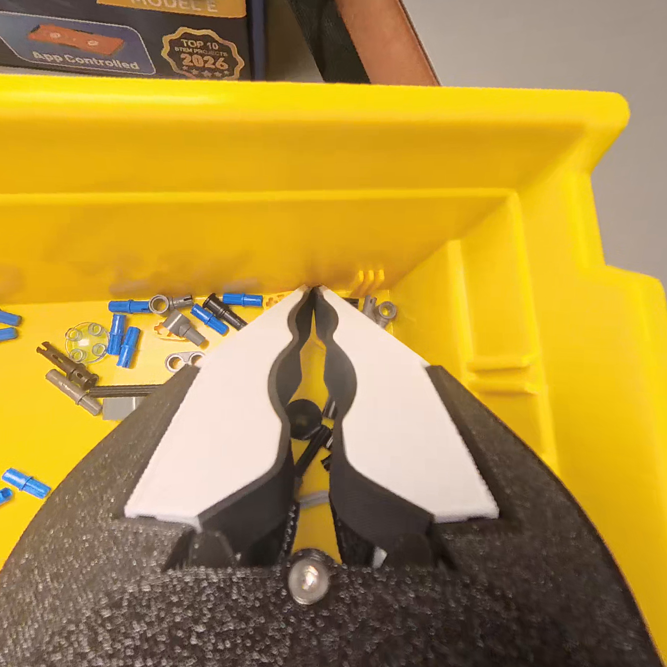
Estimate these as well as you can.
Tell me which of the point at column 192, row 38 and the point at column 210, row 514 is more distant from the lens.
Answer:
point at column 192, row 38
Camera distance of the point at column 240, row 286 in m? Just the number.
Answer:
0.143
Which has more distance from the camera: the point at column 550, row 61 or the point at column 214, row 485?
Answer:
point at column 550, row 61
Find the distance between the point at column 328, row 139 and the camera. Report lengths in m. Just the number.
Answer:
0.069
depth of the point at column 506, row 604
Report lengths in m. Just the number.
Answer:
0.051
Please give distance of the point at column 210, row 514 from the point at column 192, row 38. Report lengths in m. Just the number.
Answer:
0.160
